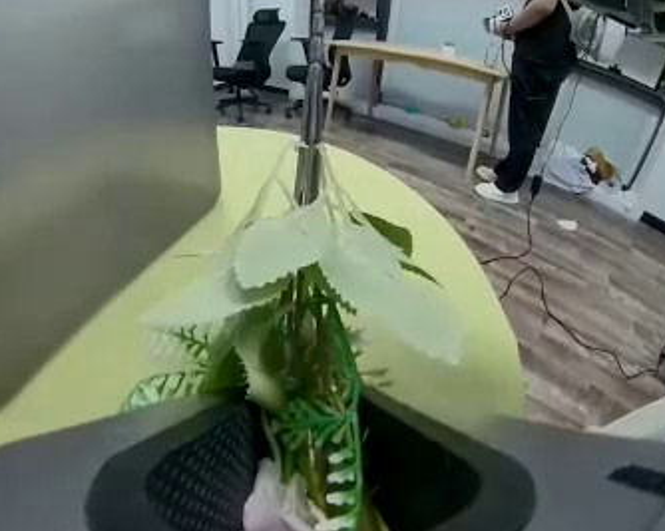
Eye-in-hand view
please estimate depth for the spot at pixel <431, 38>
Measure in m. Round it. Just the number.

2.4

Which one is farther, camera-wise: the spot at pixel <558, 179> or the spot at pixel <458, 92>?

spot at pixel <458, 92>

Tell me the distance between the camera and the spot at pixel <233, 16>. Measure in m. Round it. Just the number.

2.8

